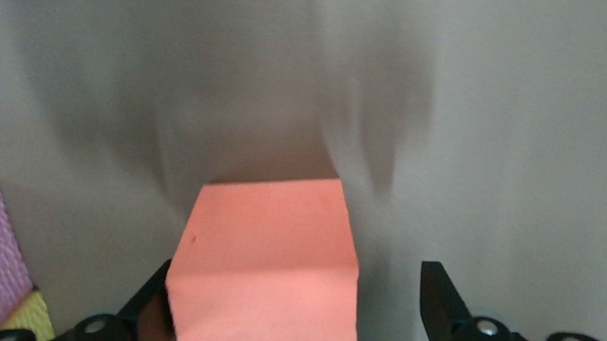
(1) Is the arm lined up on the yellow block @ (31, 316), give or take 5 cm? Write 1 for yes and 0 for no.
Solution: 0
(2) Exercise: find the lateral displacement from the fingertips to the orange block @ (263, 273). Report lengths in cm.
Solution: left 1
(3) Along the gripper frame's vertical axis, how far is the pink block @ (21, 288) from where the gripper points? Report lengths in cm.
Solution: down 1
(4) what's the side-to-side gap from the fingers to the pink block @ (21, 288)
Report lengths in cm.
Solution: left 13
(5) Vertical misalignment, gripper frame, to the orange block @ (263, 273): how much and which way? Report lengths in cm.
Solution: up 2
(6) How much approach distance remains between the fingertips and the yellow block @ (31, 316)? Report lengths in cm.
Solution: 2
